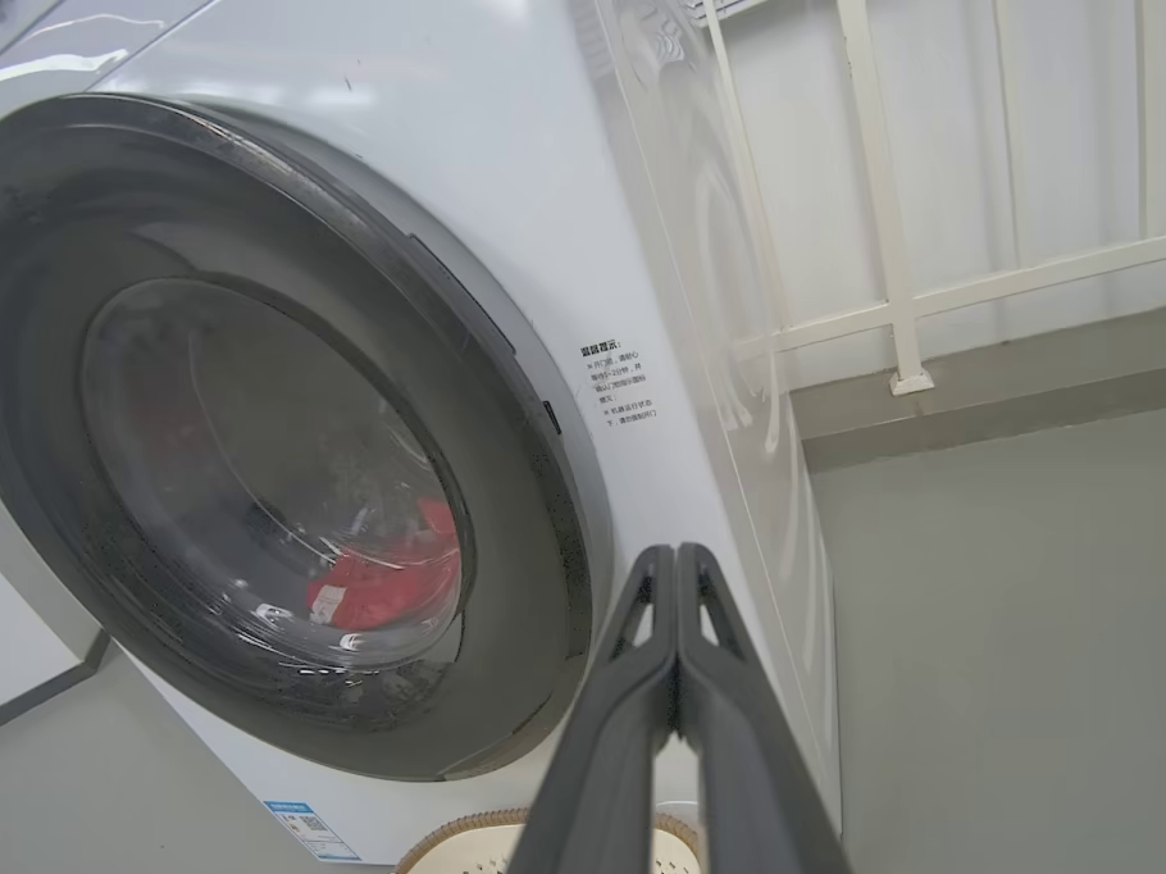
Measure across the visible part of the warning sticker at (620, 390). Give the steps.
Real span ≈ 4.5 cm
Edge pixels: (609, 339), (628, 423)
Span in pixels = √((628 − 609)² + (423 − 339)²) = 86 px
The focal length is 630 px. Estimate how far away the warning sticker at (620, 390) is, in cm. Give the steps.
Distance from the camera = focal length × real span / span in pixels = 630 × 4.5 / 86 = 33.0 cm
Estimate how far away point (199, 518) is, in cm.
49.2
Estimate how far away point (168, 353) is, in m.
0.446
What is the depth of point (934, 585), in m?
0.752
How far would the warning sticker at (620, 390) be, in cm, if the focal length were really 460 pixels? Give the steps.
Distance from the camera = focal length × real span / span in pixels = 460 × 4.5 / 86 = 24.1 cm
